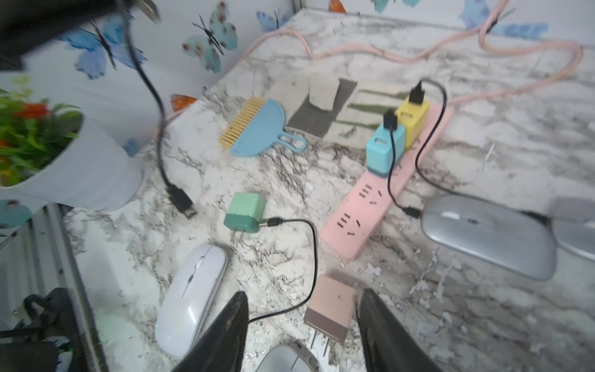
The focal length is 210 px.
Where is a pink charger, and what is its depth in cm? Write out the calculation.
Pixel: (330, 306)
Edge pixels: (310, 300), (352, 316)
Apparent size = sqrt((352 - 310)**2 + (316 - 300)**2) = 45 px
Physical size ~ 4.1 cm
Distance = focal length * physical size / apparent size = 210 * 4.1 / 45 = 19.1 cm
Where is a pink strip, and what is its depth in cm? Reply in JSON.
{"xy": [363, 219], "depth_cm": 22.9}
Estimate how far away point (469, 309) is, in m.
0.194
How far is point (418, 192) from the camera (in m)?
0.257
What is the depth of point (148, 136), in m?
0.488
